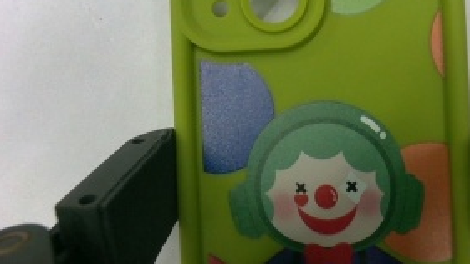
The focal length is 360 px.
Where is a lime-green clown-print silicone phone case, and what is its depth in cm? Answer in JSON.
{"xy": [321, 71], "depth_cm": 8.6}
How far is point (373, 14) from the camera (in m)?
0.086
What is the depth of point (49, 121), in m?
0.114
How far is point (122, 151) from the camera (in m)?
0.081
